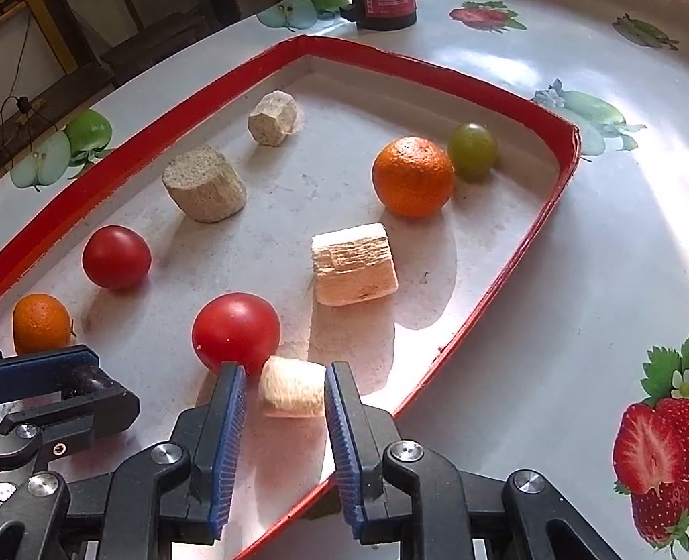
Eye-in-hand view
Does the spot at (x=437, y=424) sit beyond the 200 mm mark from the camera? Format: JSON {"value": false}
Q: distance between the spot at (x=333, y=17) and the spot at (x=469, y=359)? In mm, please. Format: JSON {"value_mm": 334}
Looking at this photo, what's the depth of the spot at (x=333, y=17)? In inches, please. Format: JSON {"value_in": 13.1}
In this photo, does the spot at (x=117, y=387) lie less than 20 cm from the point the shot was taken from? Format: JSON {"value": true}
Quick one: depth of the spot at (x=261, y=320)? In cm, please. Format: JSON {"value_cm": 14.1}
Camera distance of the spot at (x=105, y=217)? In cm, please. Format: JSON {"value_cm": 21.5}
